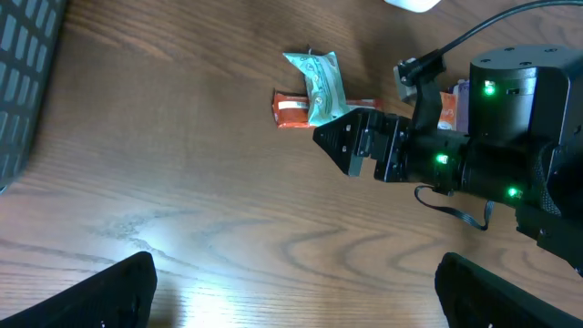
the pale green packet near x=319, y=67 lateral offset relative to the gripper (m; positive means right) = 0.033
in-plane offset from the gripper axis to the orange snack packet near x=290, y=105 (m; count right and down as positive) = [-0.005, 0.032]
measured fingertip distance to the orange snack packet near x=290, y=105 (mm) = 328
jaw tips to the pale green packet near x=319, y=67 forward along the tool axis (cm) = 33.0
